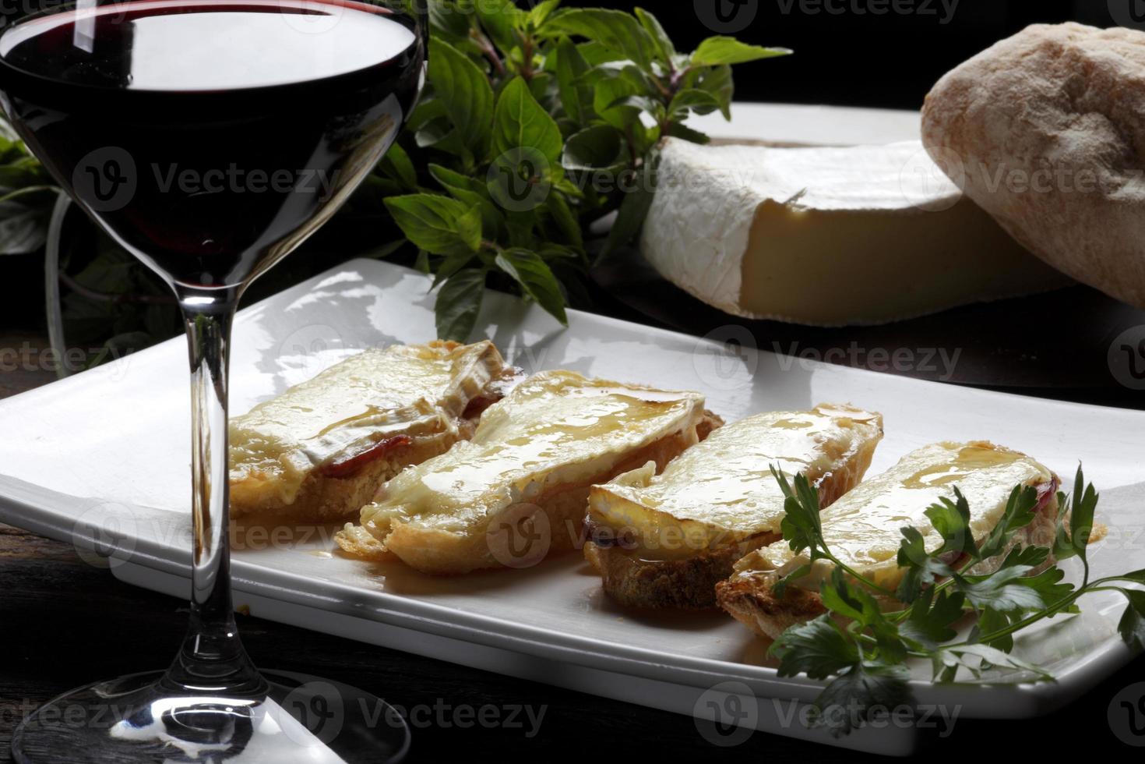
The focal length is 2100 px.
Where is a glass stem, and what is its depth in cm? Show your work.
Location: (211, 505)
Endpoints: (207, 292), (214, 687)
Size in the image = √((214 − 207)² + (687 − 292)²) = 395 px
Real size ≈ 8.4 cm
Distance from the camera = focal length × real size / size in the image = 2100 × 8.4 / 395 = 44.7 cm
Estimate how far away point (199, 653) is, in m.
0.45
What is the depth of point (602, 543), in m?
0.49
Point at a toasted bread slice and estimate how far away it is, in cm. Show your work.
Location: (523, 475)
Endpoints: (355, 553), (699, 395)
Size in the image = √((699 − 355)² + (553 − 395)²) = 379 px
Real size ≈ 9.3 cm
Distance from the camera = focal length × real size / size in the image = 2100 × 9.3 / 379 = 51.5 cm
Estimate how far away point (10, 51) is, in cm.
42.1
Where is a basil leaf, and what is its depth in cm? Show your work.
Location: (463, 94)
Endpoints: (438, 40), (484, 151)
Size in the image = √((484 − 438)² + (151 − 40)²) = 120 px
Real size ≈ 4.0 cm
Distance from the camera = focal length × real size / size in the image = 2100 × 4.0 / 120 = 70.0 cm
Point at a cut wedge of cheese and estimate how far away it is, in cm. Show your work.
Location: (827, 235)
Endpoints: (648, 214), (1067, 280)
Size in the image = √((1067 − 648)² + (280 − 214)²) = 424 px
Real size ≈ 14.8 cm
Distance from the camera = focal length × real size / size in the image = 2100 × 14.8 / 424 = 73.3 cm
